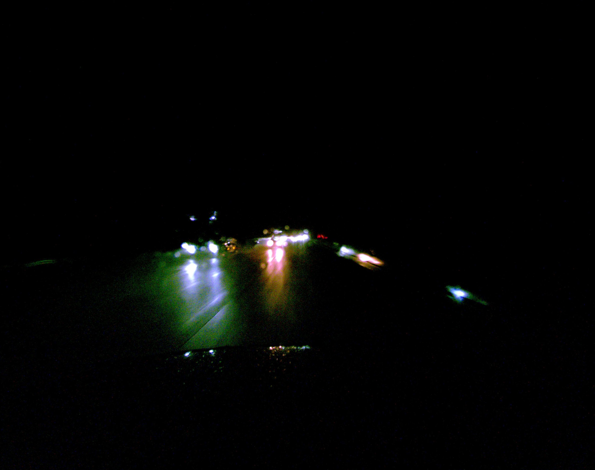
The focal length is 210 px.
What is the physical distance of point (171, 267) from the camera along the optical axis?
1287cm

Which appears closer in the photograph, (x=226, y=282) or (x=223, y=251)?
(x=226, y=282)

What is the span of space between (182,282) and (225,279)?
1574 mm

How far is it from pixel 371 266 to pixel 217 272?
280 inches

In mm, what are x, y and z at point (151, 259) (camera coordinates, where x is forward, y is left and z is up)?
(18168, 12550, -2127)

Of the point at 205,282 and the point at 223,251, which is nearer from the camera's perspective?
the point at 205,282

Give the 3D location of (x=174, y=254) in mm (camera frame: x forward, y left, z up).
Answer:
(21831, 12686, -2023)

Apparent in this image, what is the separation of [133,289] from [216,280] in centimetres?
265

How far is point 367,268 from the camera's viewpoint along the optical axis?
9.40 m

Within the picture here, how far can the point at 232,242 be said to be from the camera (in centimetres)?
2042

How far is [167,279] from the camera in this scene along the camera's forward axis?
895cm

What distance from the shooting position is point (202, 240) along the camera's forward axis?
1726 cm

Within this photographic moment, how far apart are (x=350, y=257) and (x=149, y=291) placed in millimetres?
9855

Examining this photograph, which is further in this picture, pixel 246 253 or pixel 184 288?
pixel 246 253

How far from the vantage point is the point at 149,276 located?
389 inches

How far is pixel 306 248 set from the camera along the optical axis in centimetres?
2631

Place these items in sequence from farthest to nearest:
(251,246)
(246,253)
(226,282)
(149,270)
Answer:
(251,246) > (246,253) > (149,270) > (226,282)

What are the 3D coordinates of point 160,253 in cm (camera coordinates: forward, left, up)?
(2295, 1484, -204)

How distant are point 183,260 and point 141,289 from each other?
31.2 feet

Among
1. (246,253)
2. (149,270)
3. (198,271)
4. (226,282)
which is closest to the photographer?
(226,282)

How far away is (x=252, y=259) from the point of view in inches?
623

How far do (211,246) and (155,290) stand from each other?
1044 centimetres

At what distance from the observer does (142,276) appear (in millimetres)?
10038
